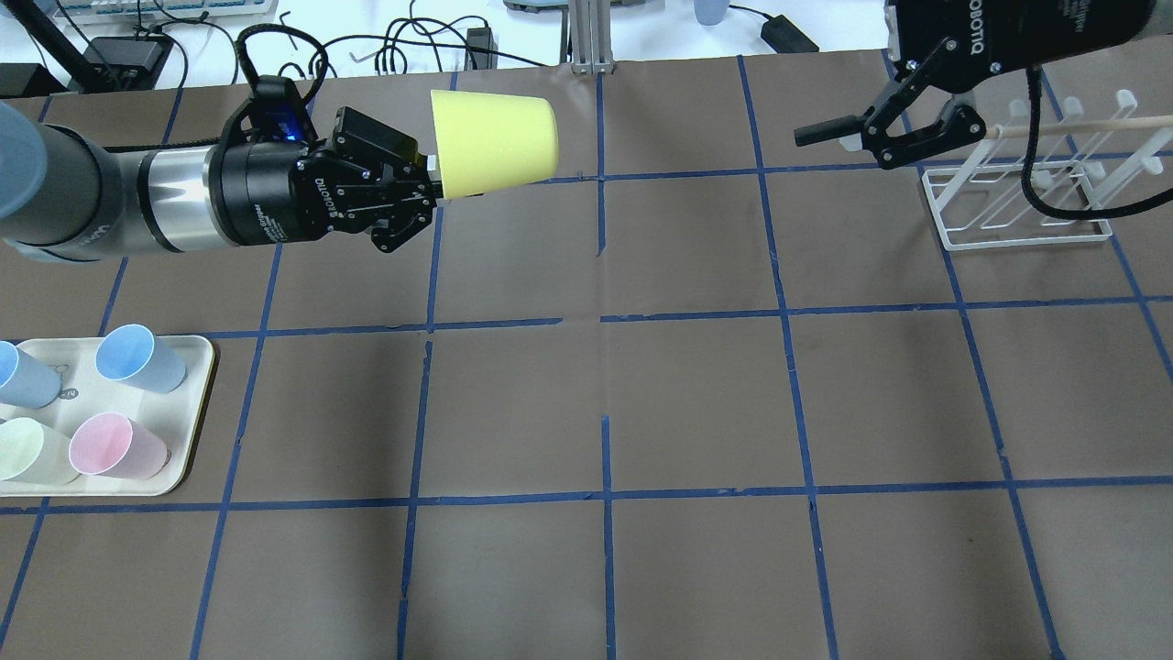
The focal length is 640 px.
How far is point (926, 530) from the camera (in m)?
0.749
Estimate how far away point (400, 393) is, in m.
0.859
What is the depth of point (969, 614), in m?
0.716
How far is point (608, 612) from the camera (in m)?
0.726
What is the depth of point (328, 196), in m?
0.478
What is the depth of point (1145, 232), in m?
0.897
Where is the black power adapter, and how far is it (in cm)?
(778, 31), 116.4 cm
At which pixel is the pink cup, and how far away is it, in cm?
(105, 444), 80.7 cm
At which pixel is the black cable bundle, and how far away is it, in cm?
(479, 49), 119.0 cm
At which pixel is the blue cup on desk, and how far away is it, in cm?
(709, 12), 118.0 cm
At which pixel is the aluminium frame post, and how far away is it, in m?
(591, 43), 1.005 m
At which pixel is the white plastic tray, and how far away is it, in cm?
(84, 390), 87.7 cm
